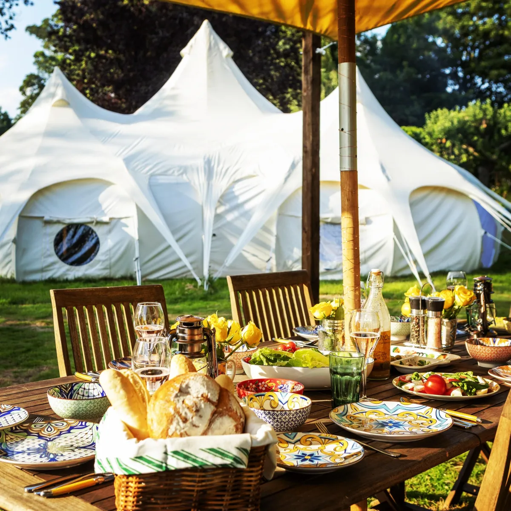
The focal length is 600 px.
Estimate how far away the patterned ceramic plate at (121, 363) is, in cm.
192.6
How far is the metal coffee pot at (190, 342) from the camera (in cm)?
139.2
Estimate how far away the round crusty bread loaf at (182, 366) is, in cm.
107.7
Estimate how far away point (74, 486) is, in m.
1.104
